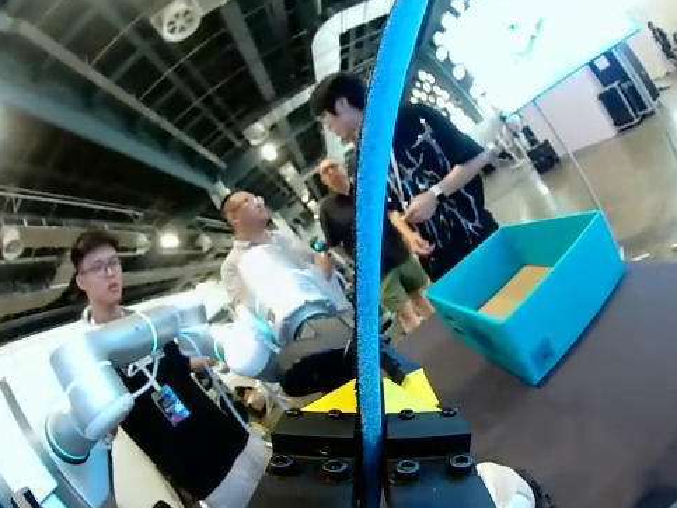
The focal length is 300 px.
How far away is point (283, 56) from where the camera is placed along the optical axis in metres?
4.64

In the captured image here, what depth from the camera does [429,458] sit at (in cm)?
6.5

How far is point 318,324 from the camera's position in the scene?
0.34 meters

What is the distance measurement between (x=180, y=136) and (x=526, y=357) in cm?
610.5

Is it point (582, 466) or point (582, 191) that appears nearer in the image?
point (582, 466)

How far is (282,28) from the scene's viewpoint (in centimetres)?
395.2

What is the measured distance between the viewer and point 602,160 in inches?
110.16

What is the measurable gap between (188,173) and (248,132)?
1.51m

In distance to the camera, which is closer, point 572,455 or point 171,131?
point 572,455

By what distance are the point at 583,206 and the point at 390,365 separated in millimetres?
3335

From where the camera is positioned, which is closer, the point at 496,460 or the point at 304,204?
the point at 496,460

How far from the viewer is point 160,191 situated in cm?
543.7

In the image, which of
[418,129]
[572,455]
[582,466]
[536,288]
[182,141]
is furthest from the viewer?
[182,141]

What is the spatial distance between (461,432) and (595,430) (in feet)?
1.13

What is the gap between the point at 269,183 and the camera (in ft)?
23.07

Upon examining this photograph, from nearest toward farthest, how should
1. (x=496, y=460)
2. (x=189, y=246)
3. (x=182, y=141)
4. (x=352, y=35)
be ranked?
(x=496, y=460)
(x=352, y=35)
(x=182, y=141)
(x=189, y=246)

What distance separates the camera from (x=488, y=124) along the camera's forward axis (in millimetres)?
5633

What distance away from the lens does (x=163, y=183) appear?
5271 millimetres

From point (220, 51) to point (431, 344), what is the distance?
534.5cm

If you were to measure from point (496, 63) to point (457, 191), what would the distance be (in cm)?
102.0

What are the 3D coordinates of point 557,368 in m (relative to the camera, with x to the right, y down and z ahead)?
(0.343, 0.179, 0.347)

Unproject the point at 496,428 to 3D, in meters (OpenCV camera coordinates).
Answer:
(0.234, 0.264, 0.342)

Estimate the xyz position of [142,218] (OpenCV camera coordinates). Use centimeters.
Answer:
(-433.5, -83.8, 542.7)
